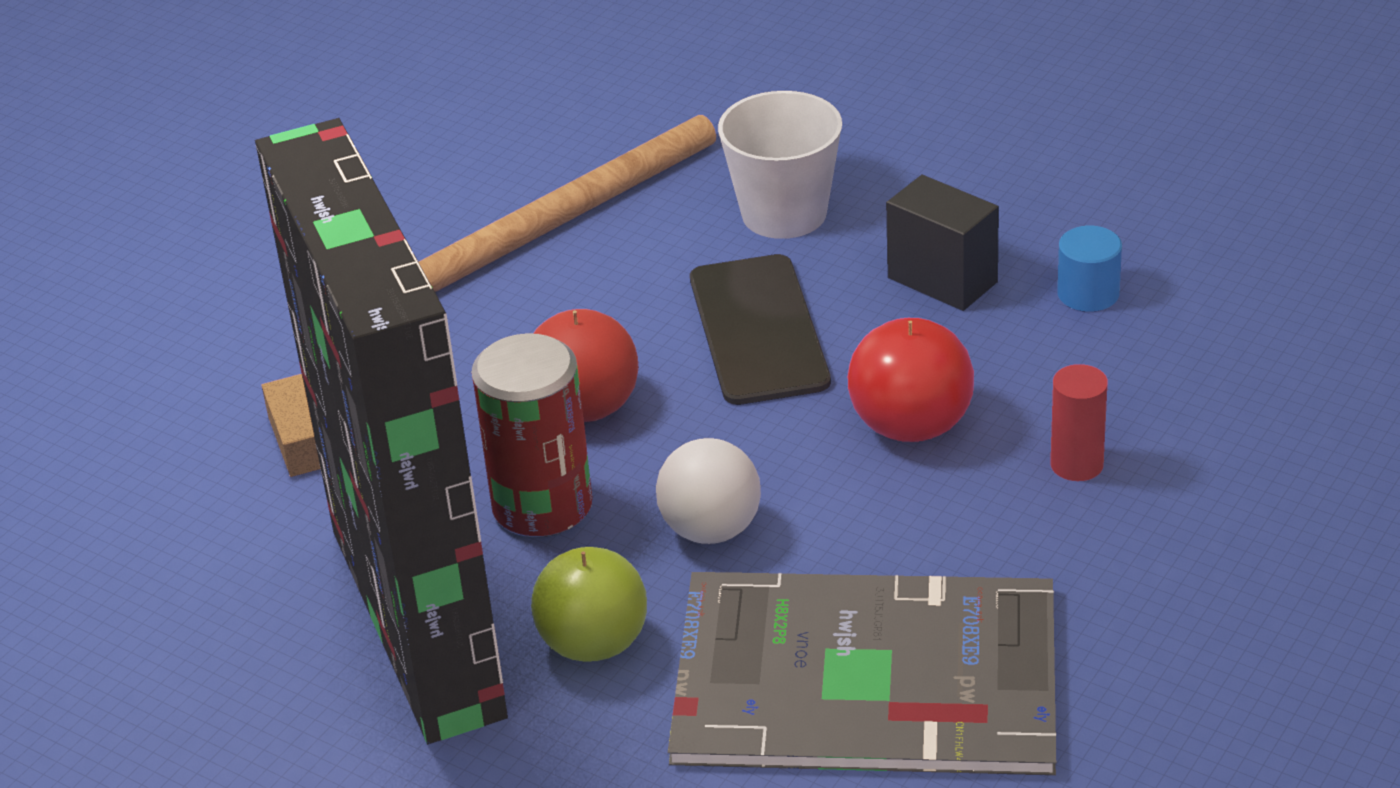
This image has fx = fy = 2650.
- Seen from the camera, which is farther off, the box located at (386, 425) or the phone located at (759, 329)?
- The phone is the farther one.
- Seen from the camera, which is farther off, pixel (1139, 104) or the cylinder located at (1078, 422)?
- Pixel (1139, 104) is the farther one.
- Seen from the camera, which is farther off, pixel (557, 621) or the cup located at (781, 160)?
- The cup located at (781, 160) is the farther one.
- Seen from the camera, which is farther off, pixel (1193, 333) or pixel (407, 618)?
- Pixel (1193, 333) is the farther one.
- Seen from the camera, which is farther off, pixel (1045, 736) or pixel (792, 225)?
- Pixel (792, 225) is the farther one.
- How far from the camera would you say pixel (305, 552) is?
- Roughly 1.71 m.
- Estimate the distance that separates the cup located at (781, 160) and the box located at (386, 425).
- Approximately 0.55 m.
